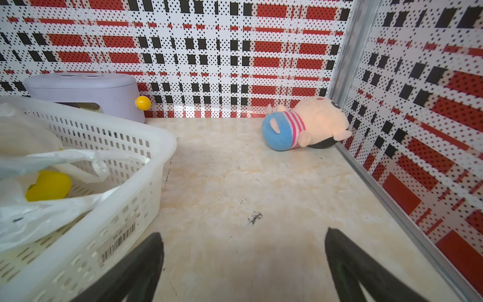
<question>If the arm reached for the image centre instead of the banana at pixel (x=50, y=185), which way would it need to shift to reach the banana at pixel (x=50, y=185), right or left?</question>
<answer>left</answer>
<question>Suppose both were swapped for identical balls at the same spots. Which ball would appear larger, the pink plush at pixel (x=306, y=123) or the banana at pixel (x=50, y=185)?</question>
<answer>the banana</answer>
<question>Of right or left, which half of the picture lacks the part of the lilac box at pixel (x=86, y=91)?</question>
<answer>right</answer>
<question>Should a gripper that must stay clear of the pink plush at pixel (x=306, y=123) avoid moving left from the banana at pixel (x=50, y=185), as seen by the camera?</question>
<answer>no</answer>
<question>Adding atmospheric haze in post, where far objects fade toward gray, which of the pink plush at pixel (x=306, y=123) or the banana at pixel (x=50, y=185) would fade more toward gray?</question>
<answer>the pink plush</answer>
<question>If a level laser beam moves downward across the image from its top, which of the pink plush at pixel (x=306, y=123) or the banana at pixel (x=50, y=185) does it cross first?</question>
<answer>the pink plush</answer>
